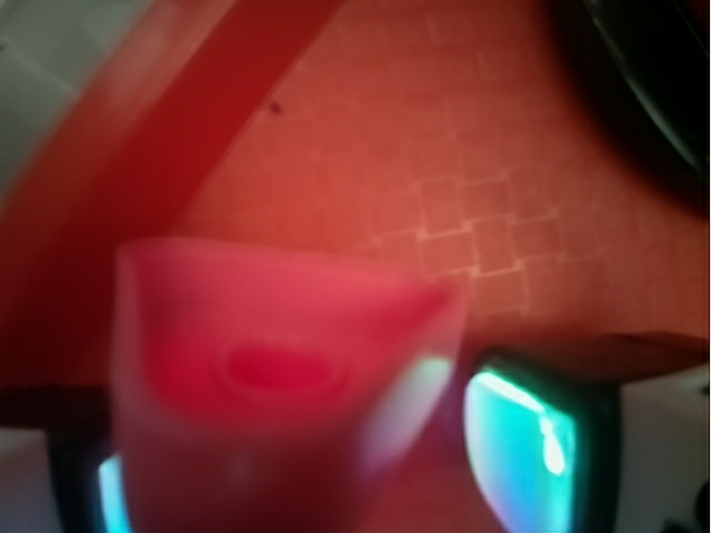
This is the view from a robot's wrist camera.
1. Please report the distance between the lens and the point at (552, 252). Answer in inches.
2.5 in or so.
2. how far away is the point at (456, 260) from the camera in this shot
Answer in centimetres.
It's about 6.3 cm away.
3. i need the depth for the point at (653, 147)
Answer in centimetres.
Roughly 6.4 cm.
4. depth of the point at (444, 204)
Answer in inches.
Maybe 2.5 in.
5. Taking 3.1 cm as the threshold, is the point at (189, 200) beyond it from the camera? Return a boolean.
true
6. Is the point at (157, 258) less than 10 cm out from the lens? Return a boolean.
true
